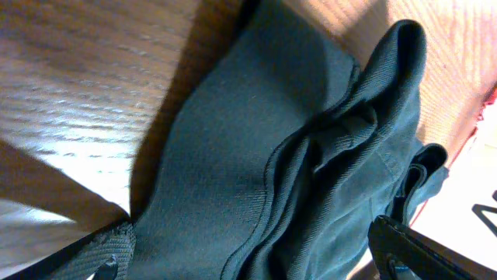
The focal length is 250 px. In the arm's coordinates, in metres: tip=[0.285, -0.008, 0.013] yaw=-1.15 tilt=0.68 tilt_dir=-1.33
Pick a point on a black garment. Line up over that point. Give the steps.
Black garment: pixel (292, 146)
Spot straight below the gripper: (221, 201)
Error right in the image ≈ 0.039 m
Error up in the image ≈ 0.012 m
Image right, in the arm's axes = (cos(yaw), sin(yaw)) = (cos(-1.15), sin(-1.15)) = (0.408, -0.913)
Image up, in the arm's axes = (-sin(yaw), cos(yaw)) = (0.913, 0.408)
Move = error right * image right + error up * image up = 0.039 * (0.408, -0.913) + 0.012 * (0.913, 0.408) = (0.027, -0.031) m
Target = tip + move = (0.285, -0.008) + (0.027, -0.031) = (0.312, -0.039) m
Length of the move = sqrt(0.027^2 + (-0.031)^2) = 0.041 m
Lined up before the move (within 0.02 m)? 0.041 >= 0.02, so no
